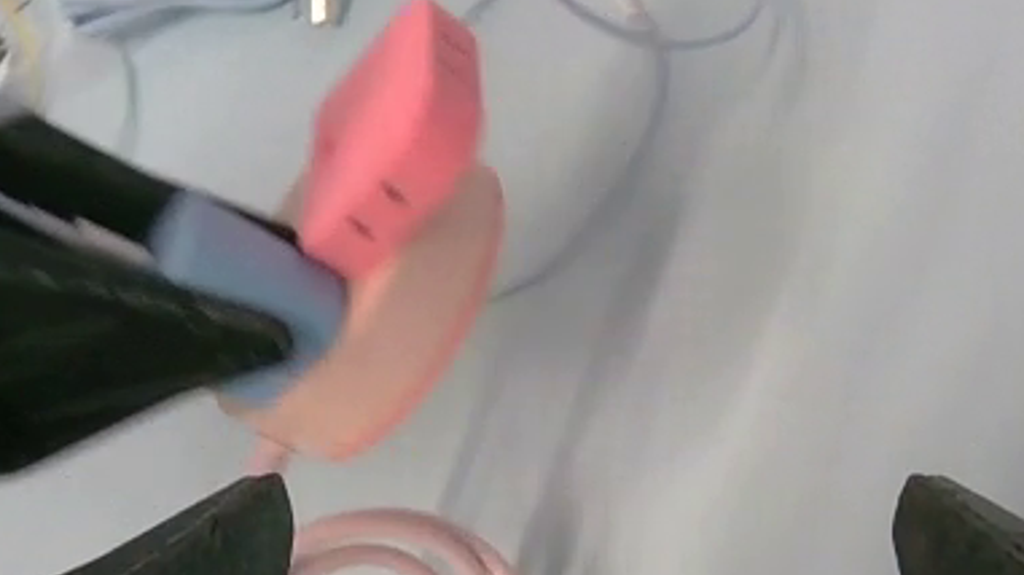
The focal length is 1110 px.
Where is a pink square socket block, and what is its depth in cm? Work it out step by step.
Position in the image: (401, 124)
Edge pixels: (304, 248), (474, 47)
Span in the image = sqrt((474 - 304)**2 + (248 - 47)**2) = 263 px
Real span ~ 6.7 cm
Depth = focal length * real span / span in the image = 1110 * 6.7 / 263 = 28.3 cm
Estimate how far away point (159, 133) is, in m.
0.643
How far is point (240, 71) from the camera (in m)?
0.622
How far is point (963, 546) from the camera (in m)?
0.130
